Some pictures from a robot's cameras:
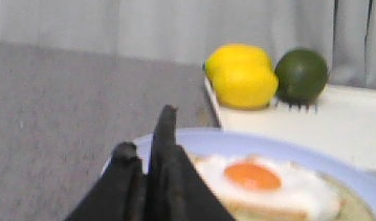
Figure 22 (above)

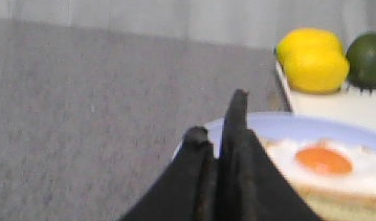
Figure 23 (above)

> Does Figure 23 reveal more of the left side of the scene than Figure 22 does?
yes
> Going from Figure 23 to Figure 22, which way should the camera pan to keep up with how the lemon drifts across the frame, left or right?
left
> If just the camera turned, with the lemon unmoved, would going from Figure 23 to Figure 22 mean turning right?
yes
